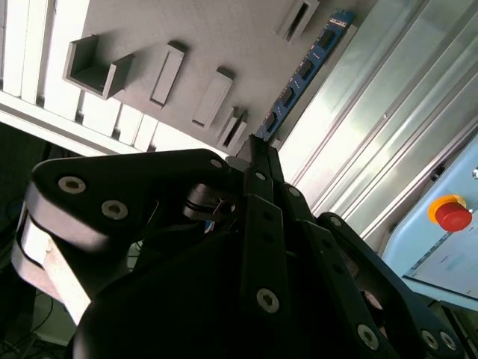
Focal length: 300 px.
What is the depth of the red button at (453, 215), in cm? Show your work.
Physical span ~ 2.8 cm
Opposite edges: (442, 227), (463, 206)
Apparent span = sqrt((463 - 442)**2 + (227 - 206)**2) = 30 px
Distance from the camera = focal length * physical span / apparent span = 300 * 2.8 / 30 = 28.0 cm
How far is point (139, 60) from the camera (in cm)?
26.5
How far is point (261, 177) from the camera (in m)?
0.12
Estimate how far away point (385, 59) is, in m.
0.26
